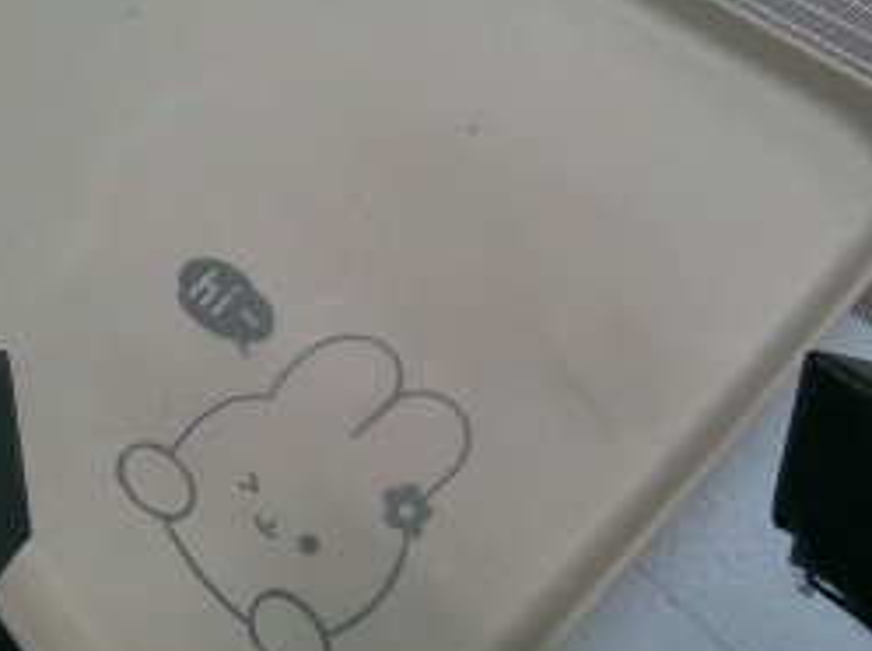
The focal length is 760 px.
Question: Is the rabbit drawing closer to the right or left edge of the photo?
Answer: left

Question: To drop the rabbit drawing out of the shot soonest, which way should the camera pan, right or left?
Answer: right

